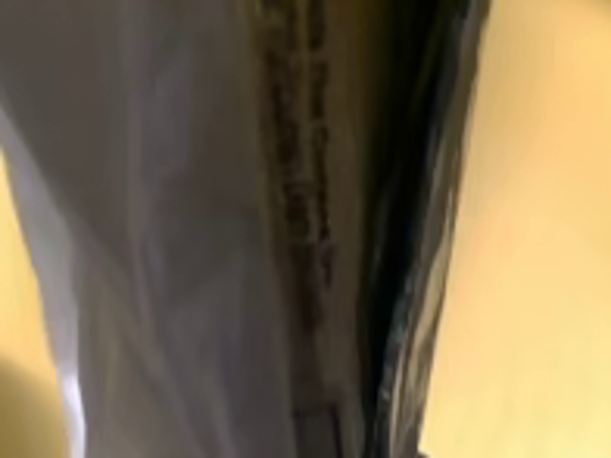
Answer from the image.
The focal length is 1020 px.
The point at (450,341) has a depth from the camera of 20.2 cm.
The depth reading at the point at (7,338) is 23.2 cm.
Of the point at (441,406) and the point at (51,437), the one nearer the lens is the point at (441,406).
